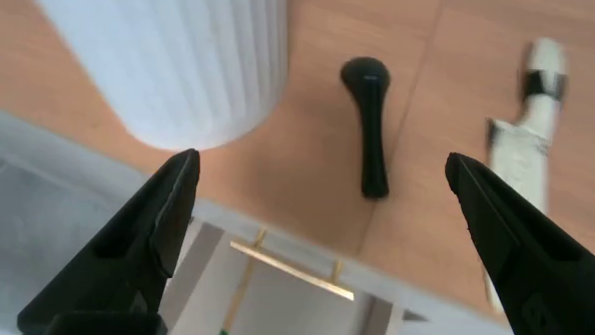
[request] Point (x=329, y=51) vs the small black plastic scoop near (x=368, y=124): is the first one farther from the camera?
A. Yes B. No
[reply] A
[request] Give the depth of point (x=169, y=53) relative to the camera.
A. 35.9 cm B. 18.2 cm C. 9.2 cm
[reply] B
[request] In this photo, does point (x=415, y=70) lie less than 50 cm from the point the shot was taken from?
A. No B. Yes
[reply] B
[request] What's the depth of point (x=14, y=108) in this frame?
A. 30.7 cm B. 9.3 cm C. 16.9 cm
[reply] A
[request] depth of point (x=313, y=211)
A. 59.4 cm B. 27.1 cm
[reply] B
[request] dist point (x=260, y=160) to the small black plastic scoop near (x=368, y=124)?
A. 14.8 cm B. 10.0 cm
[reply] B
